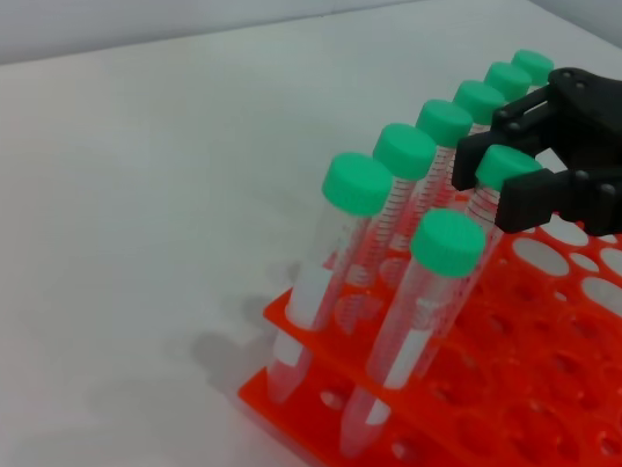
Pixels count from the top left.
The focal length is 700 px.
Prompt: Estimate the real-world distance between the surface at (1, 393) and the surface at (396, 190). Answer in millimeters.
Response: 157

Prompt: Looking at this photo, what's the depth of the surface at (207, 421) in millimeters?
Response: 268

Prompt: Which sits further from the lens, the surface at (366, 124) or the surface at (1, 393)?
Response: surface at (366, 124)

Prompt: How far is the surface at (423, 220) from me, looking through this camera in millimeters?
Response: 206

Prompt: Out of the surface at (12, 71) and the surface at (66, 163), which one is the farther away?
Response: surface at (12, 71)

